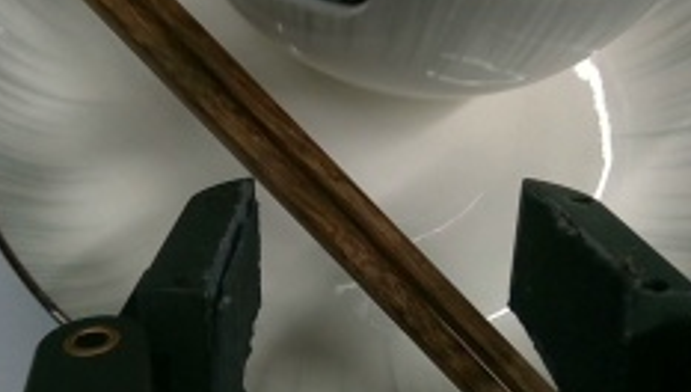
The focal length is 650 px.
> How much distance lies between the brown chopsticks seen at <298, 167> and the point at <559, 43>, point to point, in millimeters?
Looks like 51 mm.
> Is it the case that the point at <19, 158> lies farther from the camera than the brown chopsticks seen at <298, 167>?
yes
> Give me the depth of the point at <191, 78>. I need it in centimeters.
10.1 cm from the camera.
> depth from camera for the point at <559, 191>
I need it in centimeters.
The point at <559, 191> sits about 9.3 cm away.
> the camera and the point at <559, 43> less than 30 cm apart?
yes
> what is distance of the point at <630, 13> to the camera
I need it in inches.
4.5 in.
